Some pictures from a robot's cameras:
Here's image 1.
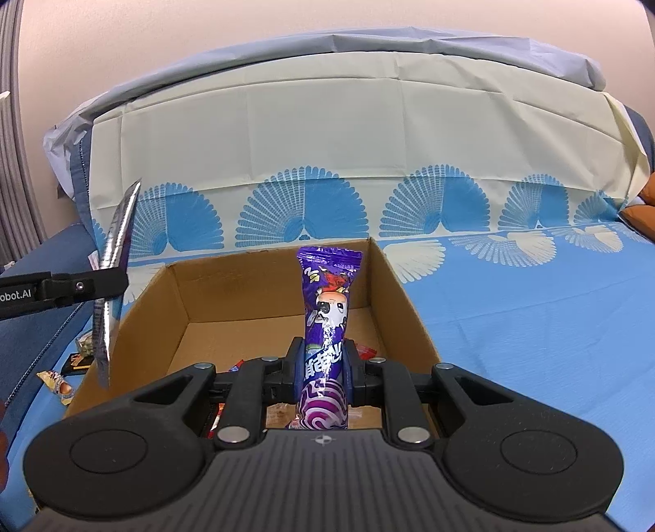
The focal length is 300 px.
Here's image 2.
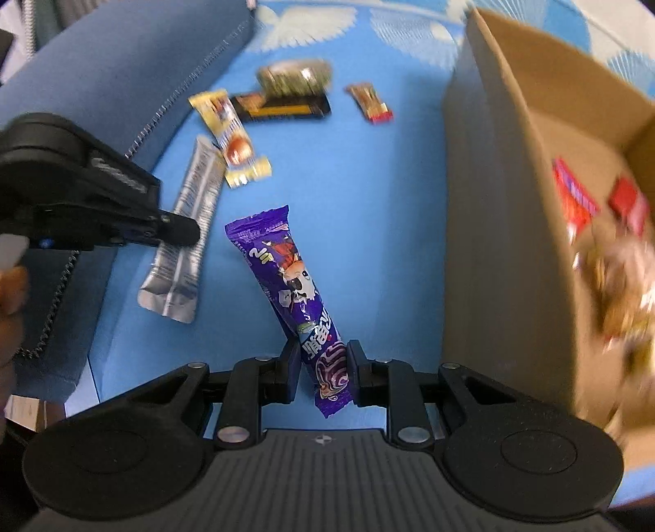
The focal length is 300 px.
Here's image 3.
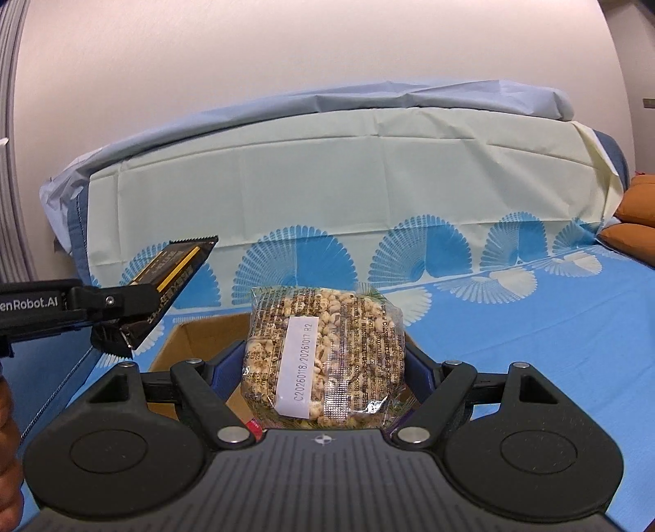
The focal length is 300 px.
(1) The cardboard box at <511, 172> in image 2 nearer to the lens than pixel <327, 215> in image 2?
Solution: Yes
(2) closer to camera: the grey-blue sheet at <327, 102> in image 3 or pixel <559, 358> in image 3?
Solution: Pixel <559, 358> in image 3
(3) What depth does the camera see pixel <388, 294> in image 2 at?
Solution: About 0.206 m
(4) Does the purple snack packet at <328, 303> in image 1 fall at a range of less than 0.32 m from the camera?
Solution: Yes
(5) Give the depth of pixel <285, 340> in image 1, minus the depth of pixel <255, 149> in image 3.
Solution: -0.239 m
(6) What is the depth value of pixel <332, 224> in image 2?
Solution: About 0.229 m
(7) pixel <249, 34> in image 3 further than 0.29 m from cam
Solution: Yes
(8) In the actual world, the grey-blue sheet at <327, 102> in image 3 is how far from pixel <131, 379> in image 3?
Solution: About 0.712 m
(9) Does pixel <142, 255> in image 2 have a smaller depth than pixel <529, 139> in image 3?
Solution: Yes
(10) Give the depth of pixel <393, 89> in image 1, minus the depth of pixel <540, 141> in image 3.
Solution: -0.141 m
